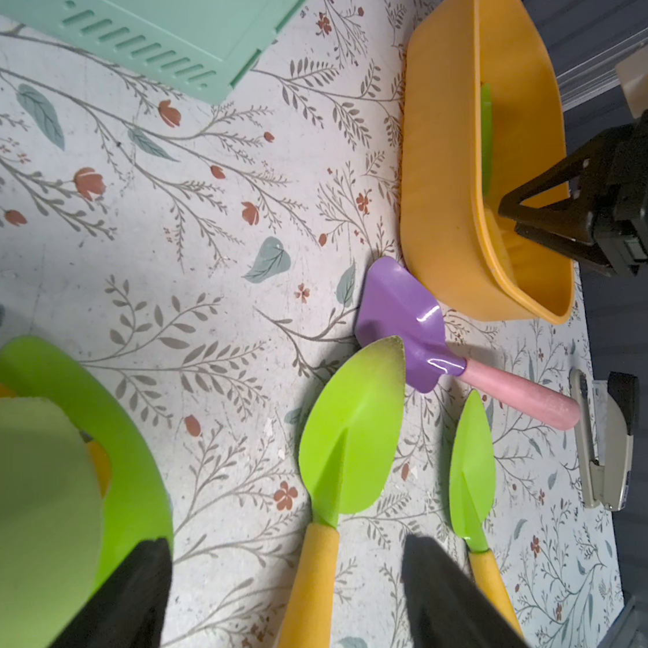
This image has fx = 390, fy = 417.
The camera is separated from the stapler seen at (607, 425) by 44 cm.
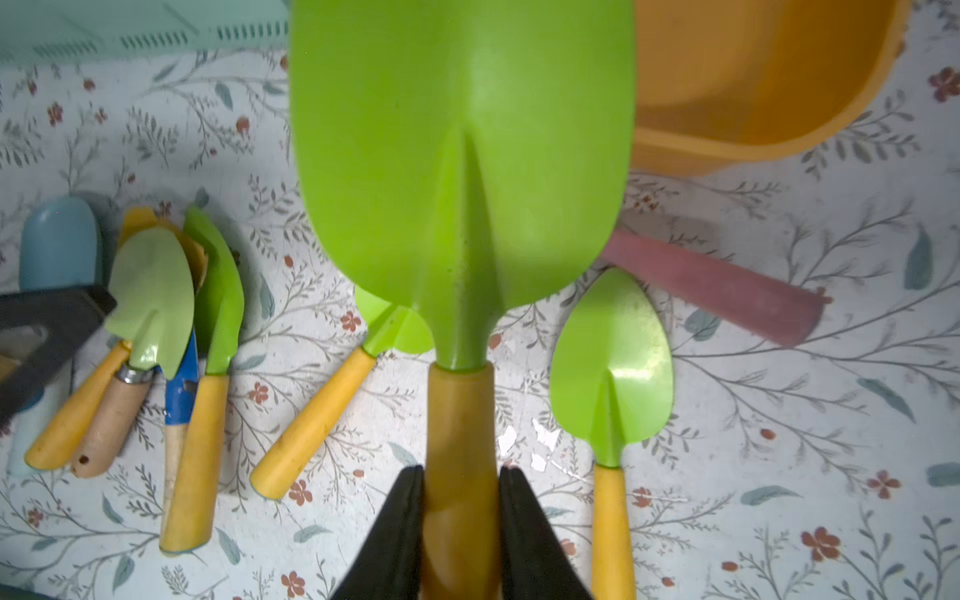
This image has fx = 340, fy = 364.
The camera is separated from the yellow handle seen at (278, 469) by 22 cm.
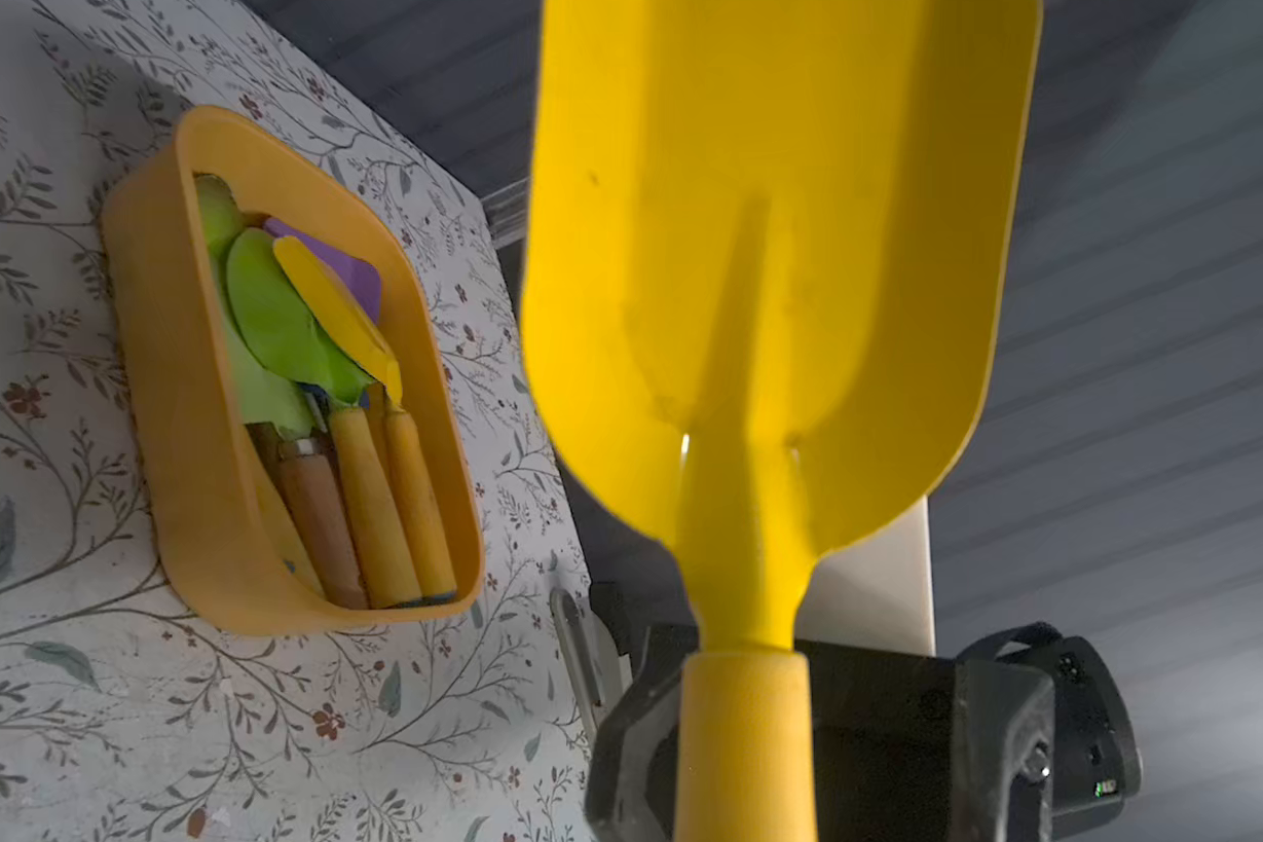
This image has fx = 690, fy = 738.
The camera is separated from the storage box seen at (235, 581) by 29 cm.
